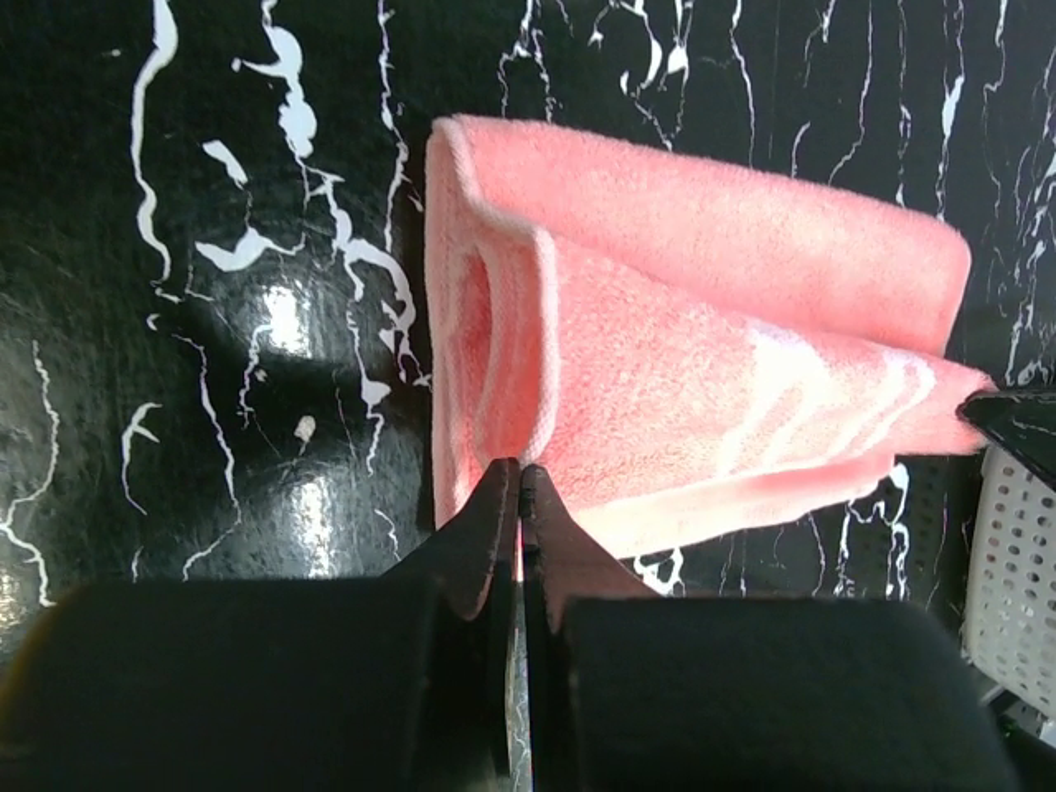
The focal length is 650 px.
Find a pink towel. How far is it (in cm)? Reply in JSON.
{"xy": [710, 339], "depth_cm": 16.7}
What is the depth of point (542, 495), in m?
0.121
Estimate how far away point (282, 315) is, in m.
0.164
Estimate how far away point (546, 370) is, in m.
0.141
